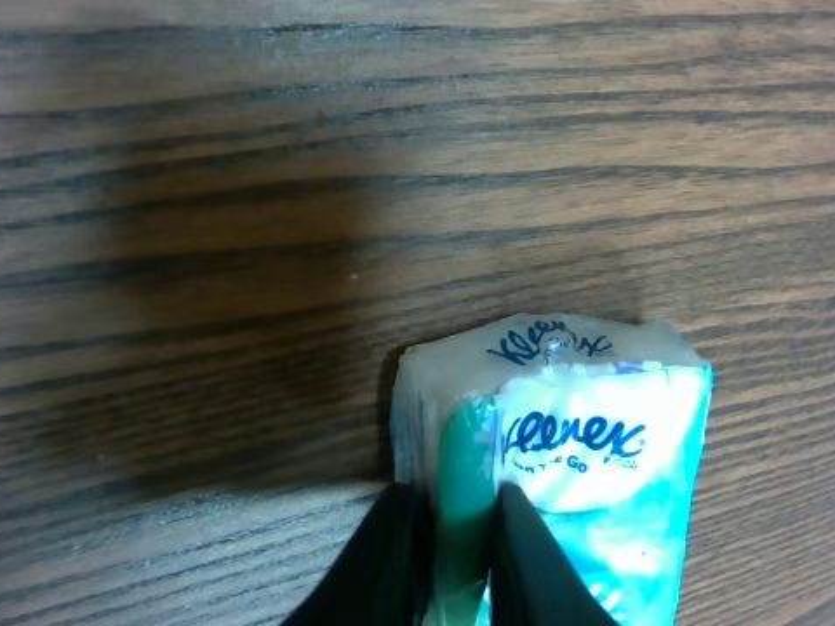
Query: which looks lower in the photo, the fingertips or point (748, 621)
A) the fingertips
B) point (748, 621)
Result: B)
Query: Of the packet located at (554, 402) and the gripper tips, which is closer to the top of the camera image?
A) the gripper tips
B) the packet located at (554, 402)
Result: B)
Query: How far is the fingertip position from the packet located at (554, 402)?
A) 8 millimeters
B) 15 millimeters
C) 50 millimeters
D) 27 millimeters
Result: D)
